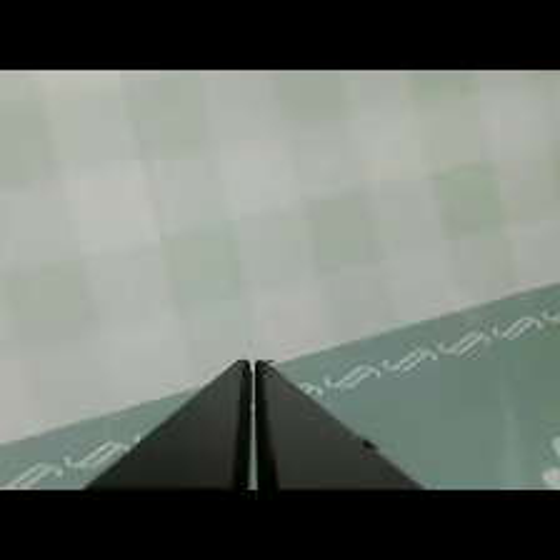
> the depth at the spot at column 153, row 278?
A: 213.7 centimetres
B: 30.8 centimetres
C: 58.7 centimetres
D: 112.0 centimetres
B: 30.8 centimetres
> How far from the camera would you say the spot at column 233, row 306 is?
A: 6.7 centimetres
B: 31.7 centimetres
C: 68.8 centimetres
D: 14.6 centimetres
B: 31.7 centimetres
> Looking at this photo, what's the depth of the spot at column 31, row 471?
A: 15.7 centimetres
B: 55.3 centimetres
C: 29.5 centimetres
C: 29.5 centimetres
> dist the spot at column 488, row 118 to the spot at column 116, row 261?
A: 51.1 centimetres
B: 22.5 centimetres
C: 33.9 centimetres
D: 15.0 centimetres
B: 22.5 centimetres
> For this image, determine the depth of the spot at column 116, row 261.
A: 64.8 centimetres
B: 30.3 centimetres
C: 44.3 centimetres
D: 20.8 centimetres
B: 30.3 centimetres
> Is the gap between the camera and the spot at column 488, row 118 smaller than 20 centimetres?
A: No
B: Yes
A: No
